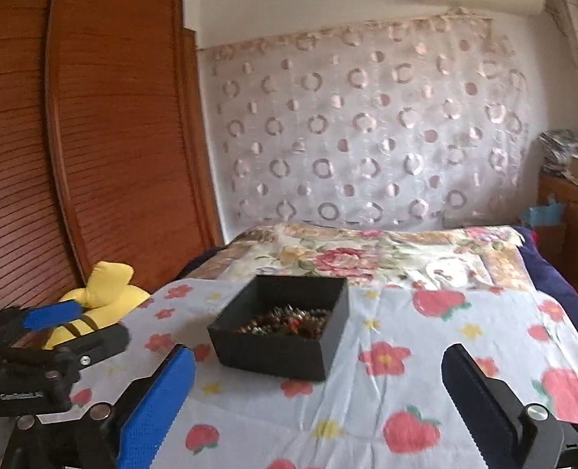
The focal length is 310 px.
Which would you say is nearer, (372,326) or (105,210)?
(372,326)

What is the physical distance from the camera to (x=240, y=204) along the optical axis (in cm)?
245.4

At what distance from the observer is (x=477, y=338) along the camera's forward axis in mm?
287

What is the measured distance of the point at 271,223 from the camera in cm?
242.2

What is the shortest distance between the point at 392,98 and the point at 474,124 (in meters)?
0.59

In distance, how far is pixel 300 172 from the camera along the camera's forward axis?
221.7 cm

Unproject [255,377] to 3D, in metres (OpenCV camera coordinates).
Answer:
(-0.039, 0.152, 0.299)

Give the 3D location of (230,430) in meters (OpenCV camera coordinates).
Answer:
(-0.058, 0.176, 0.233)

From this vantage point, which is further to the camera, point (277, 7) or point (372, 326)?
point (277, 7)

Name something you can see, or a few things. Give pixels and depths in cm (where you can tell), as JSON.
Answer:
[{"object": "wooden wardrobe", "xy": [73, 152], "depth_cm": 77.3}, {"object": "jewelry", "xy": [288, 320]}]

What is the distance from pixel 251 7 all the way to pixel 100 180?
6.275 feet

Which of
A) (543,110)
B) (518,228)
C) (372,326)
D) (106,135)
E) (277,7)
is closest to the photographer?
(372,326)

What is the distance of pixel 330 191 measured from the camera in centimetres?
219.0

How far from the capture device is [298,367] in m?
0.28

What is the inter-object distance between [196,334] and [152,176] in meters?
0.95

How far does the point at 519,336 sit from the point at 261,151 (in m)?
2.18

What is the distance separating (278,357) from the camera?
0.28 meters

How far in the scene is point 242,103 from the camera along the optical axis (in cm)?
217.2
